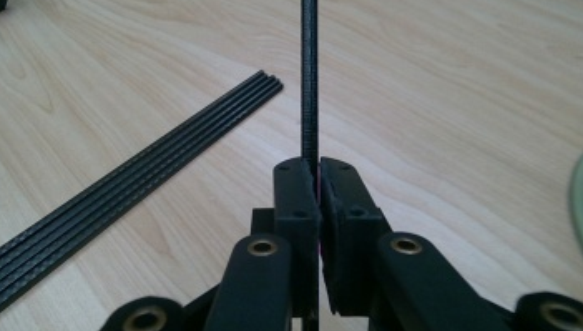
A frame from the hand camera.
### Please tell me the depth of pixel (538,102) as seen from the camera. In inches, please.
Around 9.6 inches

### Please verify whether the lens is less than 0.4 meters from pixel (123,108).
Yes

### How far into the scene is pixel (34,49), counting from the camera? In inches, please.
Around 11.0 inches

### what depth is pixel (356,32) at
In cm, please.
Around 28.4 centimeters

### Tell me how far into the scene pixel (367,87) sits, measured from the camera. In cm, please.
Around 25.2 centimeters

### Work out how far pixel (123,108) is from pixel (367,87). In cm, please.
Around 16.9 centimeters

